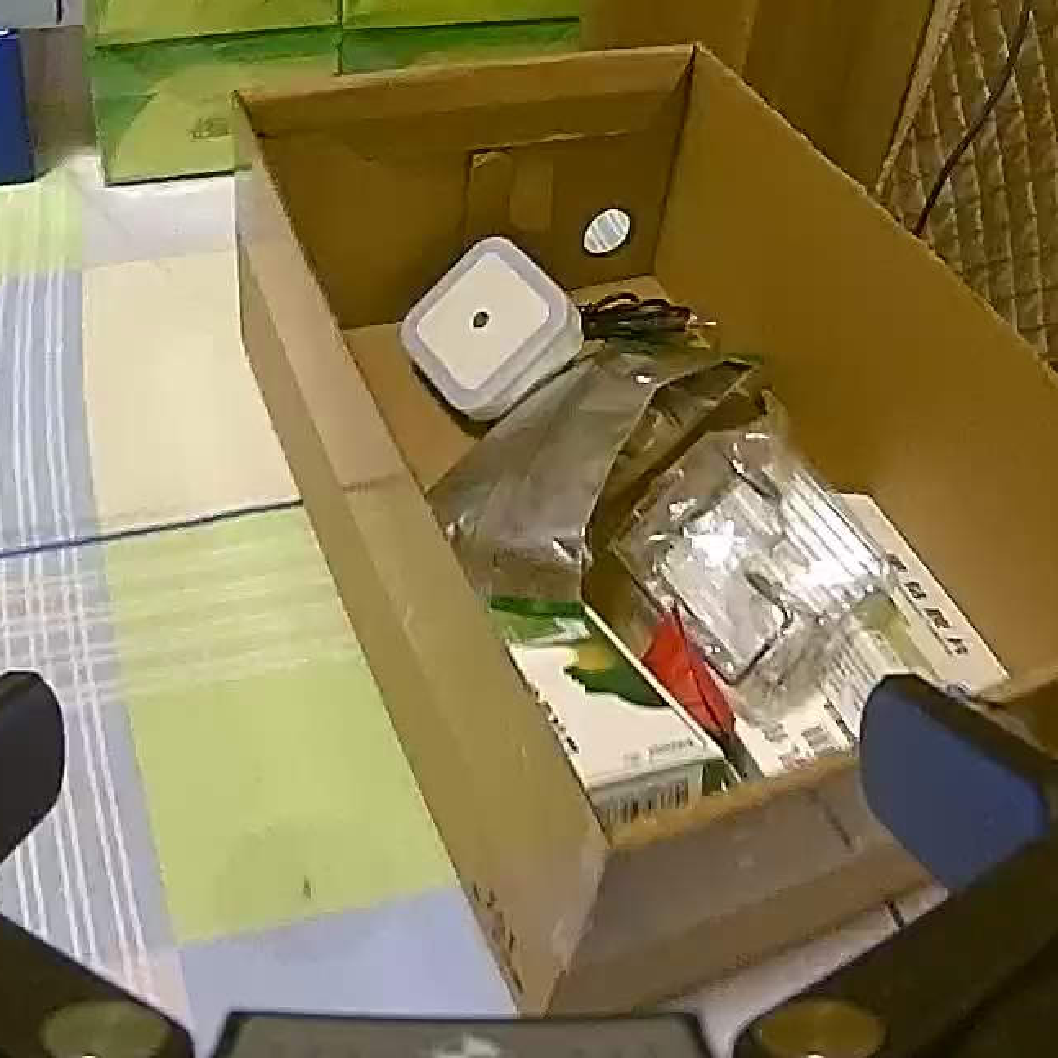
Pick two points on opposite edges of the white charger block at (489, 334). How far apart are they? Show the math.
Actual span ≈ 6.6 cm
Opposite edges: (435, 389), (548, 276)
Span in pixels = √((548 − 435)² + (389 − 276)²) = 160 px
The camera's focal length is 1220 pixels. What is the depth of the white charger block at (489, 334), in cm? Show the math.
Depth = focal length × actual span ÷ span in pixels = 1220 × 6.6 ÷ 160 = 50.3 cm
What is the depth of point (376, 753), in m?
0.395
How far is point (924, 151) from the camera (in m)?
0.962
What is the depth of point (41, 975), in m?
0.064
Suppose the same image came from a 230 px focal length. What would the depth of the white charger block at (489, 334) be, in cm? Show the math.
Depth = focal length × actual span ÷ span in pixels = 230 × 6.6 ÷ 160 = 9.5 cm
